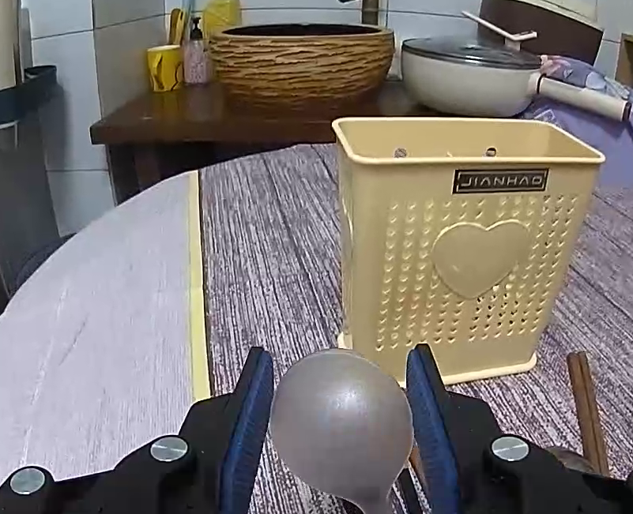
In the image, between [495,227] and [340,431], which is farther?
[495,227]

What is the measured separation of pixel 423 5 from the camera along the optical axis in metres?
1.095

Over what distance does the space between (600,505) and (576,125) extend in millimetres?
859

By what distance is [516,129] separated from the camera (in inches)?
10.87

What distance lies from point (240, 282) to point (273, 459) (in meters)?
0.172

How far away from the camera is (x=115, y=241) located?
1.459 ft

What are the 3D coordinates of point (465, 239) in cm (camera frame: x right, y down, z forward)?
(7.5, -0.8, 23.6)

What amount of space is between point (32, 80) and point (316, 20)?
0.721 m

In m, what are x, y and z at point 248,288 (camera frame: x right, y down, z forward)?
(-0.054, 0.025, 0.385)

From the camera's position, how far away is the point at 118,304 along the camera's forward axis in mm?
364

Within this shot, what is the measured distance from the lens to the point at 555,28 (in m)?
0.877

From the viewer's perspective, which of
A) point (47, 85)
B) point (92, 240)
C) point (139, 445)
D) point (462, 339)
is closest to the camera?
point (139, 445)

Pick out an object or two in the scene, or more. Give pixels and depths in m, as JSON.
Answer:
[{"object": "holder", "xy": [466, 252], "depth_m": 0.241}, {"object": "steel spoon", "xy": [341, 423], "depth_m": 0.115}]

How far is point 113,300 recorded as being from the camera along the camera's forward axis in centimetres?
36.8

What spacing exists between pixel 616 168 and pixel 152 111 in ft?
2.892

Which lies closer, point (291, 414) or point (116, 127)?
point (291, 414)

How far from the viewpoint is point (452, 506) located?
71 mm

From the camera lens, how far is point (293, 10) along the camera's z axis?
3.666 feet
